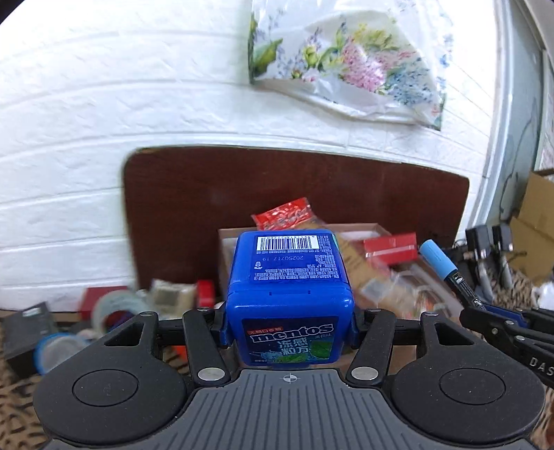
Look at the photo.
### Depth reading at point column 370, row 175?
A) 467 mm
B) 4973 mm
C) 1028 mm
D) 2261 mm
A)

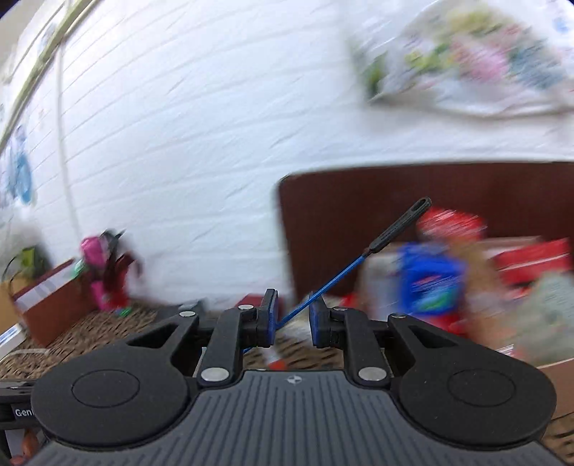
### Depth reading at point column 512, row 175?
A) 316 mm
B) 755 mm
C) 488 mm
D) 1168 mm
A)

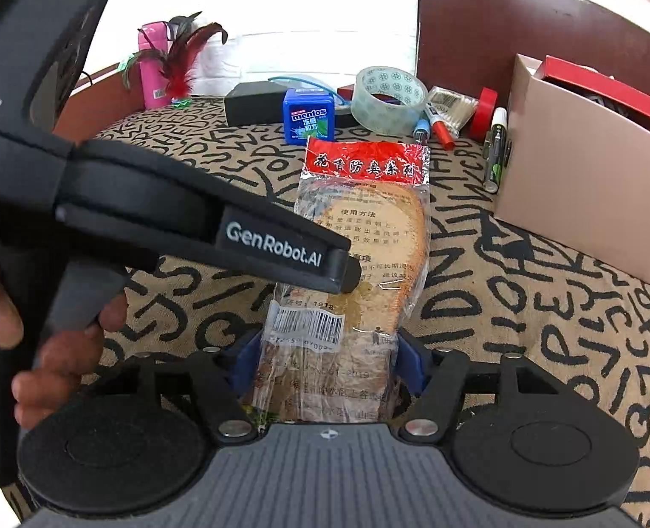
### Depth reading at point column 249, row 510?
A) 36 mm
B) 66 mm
A)

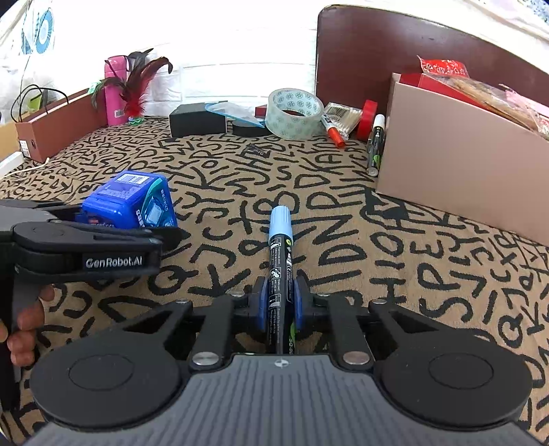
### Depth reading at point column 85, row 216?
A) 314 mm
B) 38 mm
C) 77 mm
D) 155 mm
D)

